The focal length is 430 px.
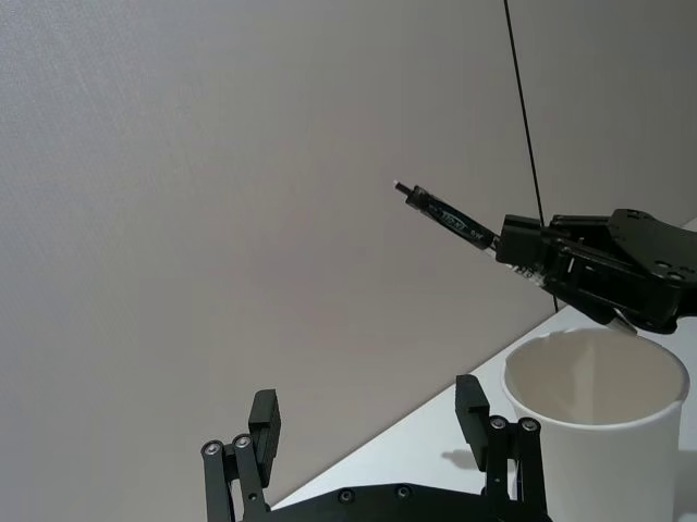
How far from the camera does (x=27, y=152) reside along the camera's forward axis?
0.25 metres

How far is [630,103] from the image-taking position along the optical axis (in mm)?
518

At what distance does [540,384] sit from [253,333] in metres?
0.20

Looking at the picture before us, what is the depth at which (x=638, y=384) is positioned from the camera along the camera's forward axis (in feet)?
0.78

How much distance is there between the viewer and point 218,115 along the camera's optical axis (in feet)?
0.97

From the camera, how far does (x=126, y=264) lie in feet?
0.92

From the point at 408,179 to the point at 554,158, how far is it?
0.20 m

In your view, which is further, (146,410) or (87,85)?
(146,410)

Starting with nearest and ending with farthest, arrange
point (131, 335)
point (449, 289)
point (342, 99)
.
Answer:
point (131, 335) → point (342, 99) → point (449, 289)

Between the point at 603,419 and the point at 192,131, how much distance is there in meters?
0.32

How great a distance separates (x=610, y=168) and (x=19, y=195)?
58.2 cm

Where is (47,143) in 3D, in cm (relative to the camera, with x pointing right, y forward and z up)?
(-18.0, 25.2, 6.6)

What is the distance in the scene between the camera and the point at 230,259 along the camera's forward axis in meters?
0.31

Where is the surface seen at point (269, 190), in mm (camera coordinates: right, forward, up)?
(-60, 320, 47)

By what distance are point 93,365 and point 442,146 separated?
32.6cm

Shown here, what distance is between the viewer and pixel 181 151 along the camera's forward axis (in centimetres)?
28.8

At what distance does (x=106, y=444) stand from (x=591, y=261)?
31.5 cm

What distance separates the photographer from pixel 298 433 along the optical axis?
0.36 m

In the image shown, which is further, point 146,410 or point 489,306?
point 489,306

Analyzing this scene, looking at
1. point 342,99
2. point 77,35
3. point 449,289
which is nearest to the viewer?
point 77,35

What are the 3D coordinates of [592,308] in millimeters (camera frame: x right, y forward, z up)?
(108, 189, -24)

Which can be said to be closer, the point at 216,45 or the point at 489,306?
the point at 216,45

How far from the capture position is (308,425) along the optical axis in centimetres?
36.3
